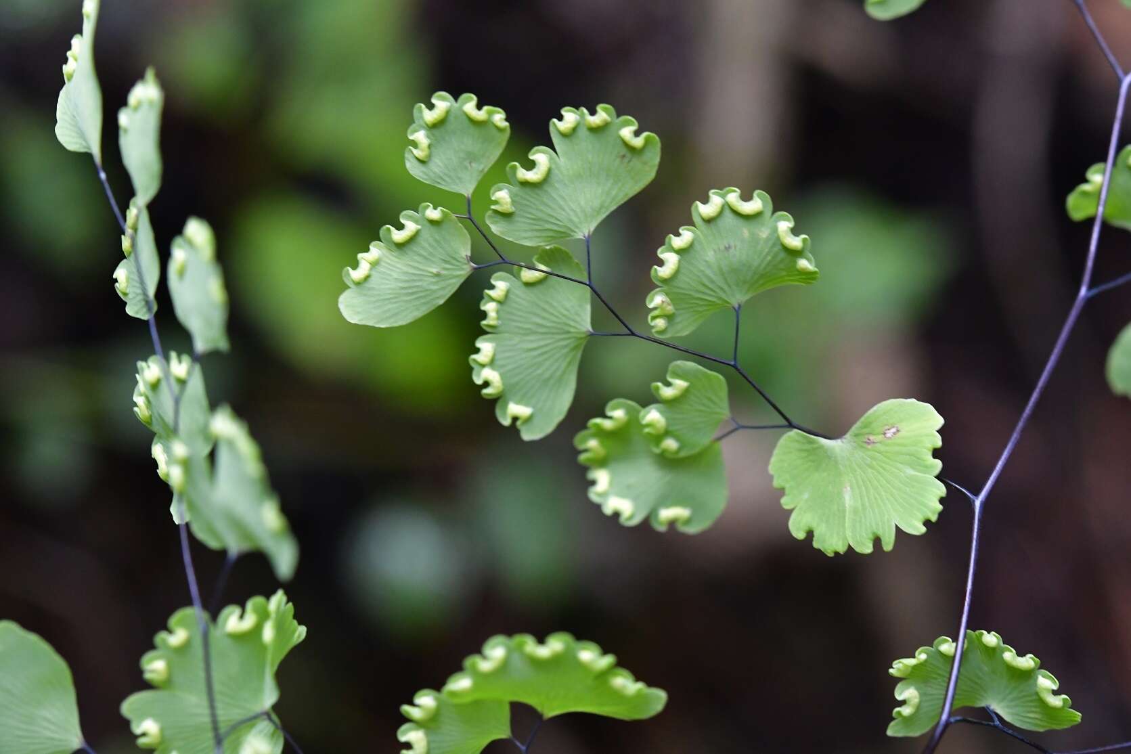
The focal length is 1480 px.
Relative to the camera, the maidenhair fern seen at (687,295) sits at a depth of 13.9 cm.
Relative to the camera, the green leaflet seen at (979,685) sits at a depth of 13.7 cm.
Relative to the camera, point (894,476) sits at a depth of 13.8 cm.
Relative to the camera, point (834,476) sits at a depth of 14.0 cm.
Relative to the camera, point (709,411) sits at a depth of 13.8 cm.
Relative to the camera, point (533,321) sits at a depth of 14.3 cm.
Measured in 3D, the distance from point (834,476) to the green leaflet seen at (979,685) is 2.3 cm.
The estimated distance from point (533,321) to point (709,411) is 1.9 cm.
